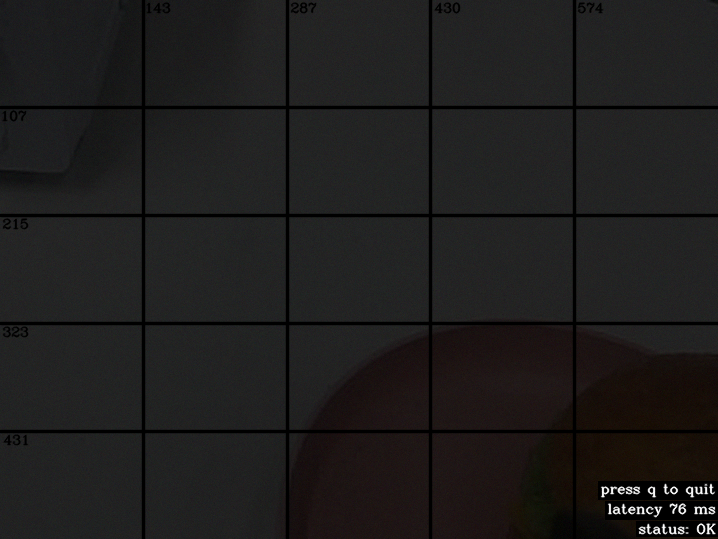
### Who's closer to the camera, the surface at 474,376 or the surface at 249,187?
The surface at 474,376

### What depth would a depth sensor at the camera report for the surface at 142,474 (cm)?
~40.9cm

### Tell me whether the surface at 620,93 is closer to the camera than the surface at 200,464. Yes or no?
No

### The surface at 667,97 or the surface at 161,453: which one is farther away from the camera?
The surface at 667,97

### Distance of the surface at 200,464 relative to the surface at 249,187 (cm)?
~17.5cm

